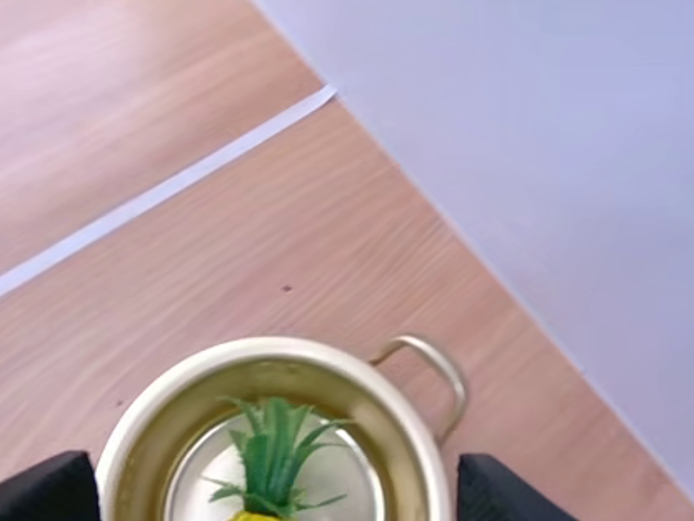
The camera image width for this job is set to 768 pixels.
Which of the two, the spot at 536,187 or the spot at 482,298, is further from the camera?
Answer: It's the spot at 482,298.
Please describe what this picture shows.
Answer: The picture shows a pineapple inside a gold-coloured metal pot on a wood-grain surface crossed by a white strip, with two black gripper fingers at the lower edge.
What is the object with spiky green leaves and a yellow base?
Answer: It appears to be a toy pineapple.
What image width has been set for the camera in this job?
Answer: The camera image width has been set to 768 pixels.
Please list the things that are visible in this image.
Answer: Pot, pineapple, wooden surface, white strip, black gripper fingers
